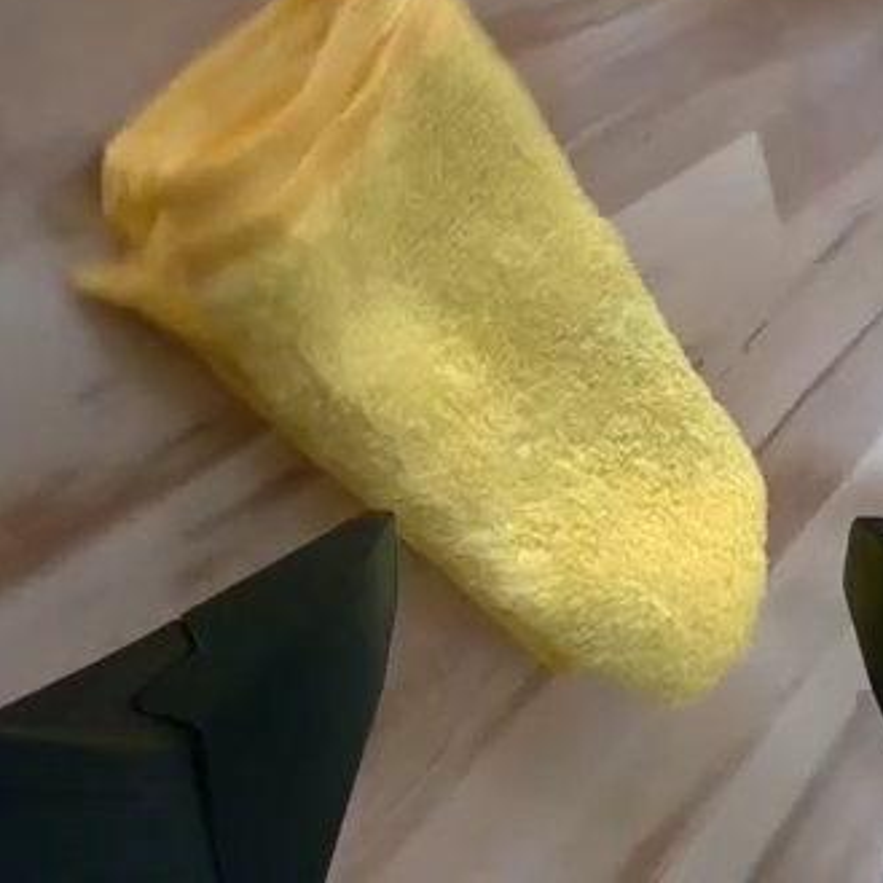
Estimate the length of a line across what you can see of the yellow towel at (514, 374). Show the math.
True size ≈ 16.9 cm
Edges: (192, 66), (756, 606)
Size in the image = √((756 − 192)² + (606 − 66)²) = 781 px
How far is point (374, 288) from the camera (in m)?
0.157
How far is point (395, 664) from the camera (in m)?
0.189
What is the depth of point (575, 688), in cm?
22.9
